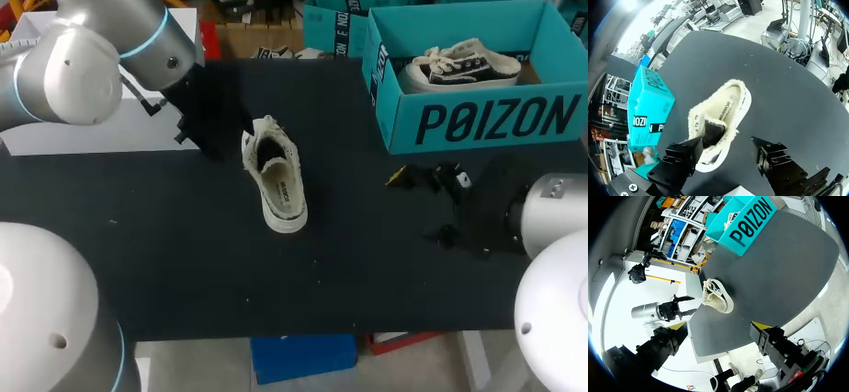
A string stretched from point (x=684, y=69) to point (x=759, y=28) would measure 154.0 cm.
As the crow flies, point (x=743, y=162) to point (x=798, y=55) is 110.1 cm.
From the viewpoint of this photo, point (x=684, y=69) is 40.6 cm away.
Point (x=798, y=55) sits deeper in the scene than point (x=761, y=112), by 44.3 cm.
